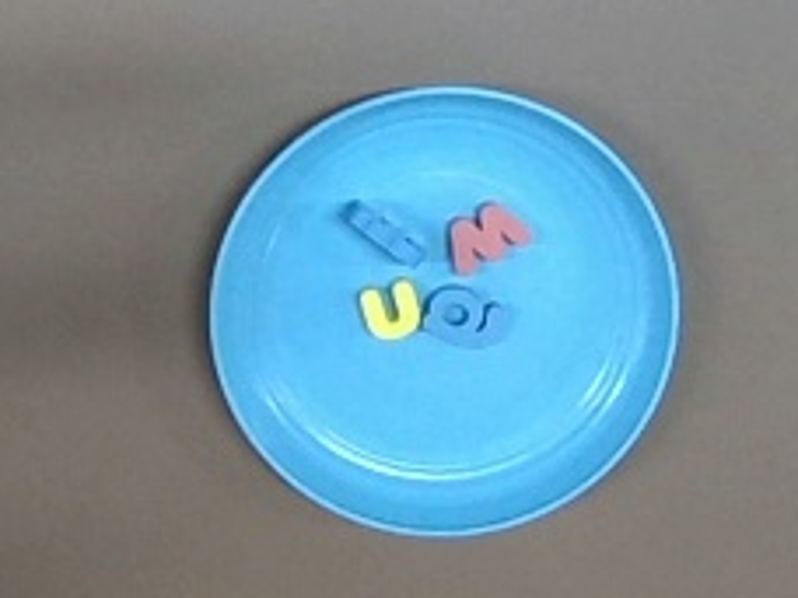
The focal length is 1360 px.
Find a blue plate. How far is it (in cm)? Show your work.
Pixel: (470, 421)
Edges: (211, 311), (677, 311)
Size in the image = 677 - 211 = 466 px
Real size ≈ 19.8 cm
Depth = focal length · real size / size in the image = 1360 · 19.8 / 466 = 57.8 cm
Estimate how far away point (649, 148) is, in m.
0.581
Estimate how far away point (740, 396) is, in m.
0.601
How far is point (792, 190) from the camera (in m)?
0.583
